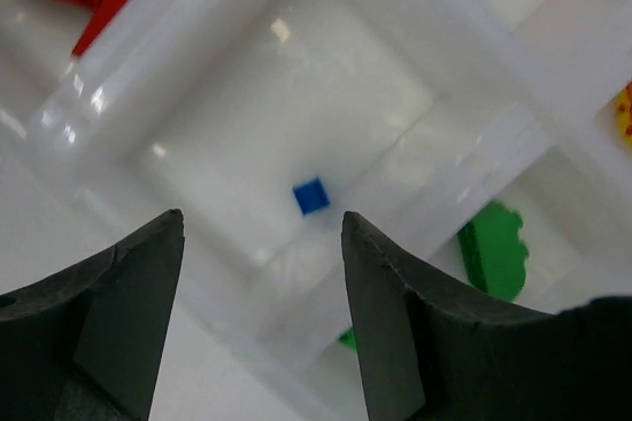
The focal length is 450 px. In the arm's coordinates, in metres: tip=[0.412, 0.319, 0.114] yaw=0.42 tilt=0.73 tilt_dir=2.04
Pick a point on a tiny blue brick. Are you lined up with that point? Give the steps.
Tiny blue brick: pixel (311, 199)
Spot straight below the gripper: (276, 174)
Error right in the picture ≈ 0.019 m
Error up in the picture ≈ -0.012 m
Picture right, in the arm's axes = (cos(yaw), sin(yaw)) = (cos(0.42), sin(0.42)) = (0.913, 0.408)
Picture up, in the arm's axes = (-sin(yaw), cos(yaw)) = (-0.408, 0.913)
Move = error right * picture right + error up * picture up = 0.019 * (0.913, 0.408) + (-0.012) * (-0.408, 0.913) = (0.022, -0.003) m
Goal = tip + move = (0.412, 0.319) + (0.022, -0.003) = (0.434, 0.316) m
Distance to move = sqrt(0.022^2 + (-0.003)^2) = 0.022 m
Lined up (within 0.02 m)? 0.022 >= 0.02, so no
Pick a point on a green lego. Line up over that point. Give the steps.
Green lego: pixel (493, 250)
Spot straight below the gripper: (276, 174)
Error right in the picture ≈ 0.104 m
Error up in the picture ≈ -0.031 m
Picture right, in the arm's axes = (cos(yaw), sin(yaw)) = (cos(0.42), sin(0.42)) = (0.913, 0.408)
Picture up, in the arm's axes = (-sin(yaw), cos(yaw)) = (-0.408, 0.913)
Move = error right * picture right + error up * picture up = 0.104 * (0.913, 0.408) + (-0.031) * (-0.408, 0.913) = (0.108, 0.014) m
Goal = tip + move = (0.412, 0.319) + (0.108, 0.014) = (0.520, 0.333) m
Distance to move = sqrt(0.108^2 + 0.014^2) = 0.109 m
Already lined up (within 0.02 m)? 0.109 >= 0.02, so no
